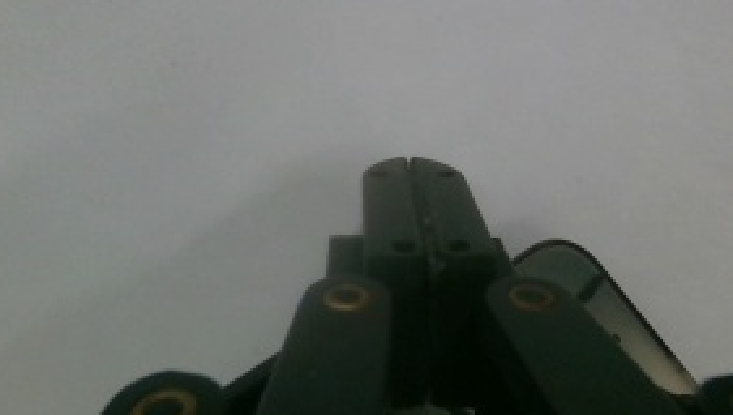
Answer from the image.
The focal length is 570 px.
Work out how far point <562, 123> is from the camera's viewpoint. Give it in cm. Around 13.1cm.
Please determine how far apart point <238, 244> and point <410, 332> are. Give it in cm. Around 4.7cm.
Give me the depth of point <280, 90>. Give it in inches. Around 4.8in.
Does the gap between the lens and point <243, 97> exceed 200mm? No.
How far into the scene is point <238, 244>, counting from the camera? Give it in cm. Around 11.0cm.
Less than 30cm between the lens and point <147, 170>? Yes.
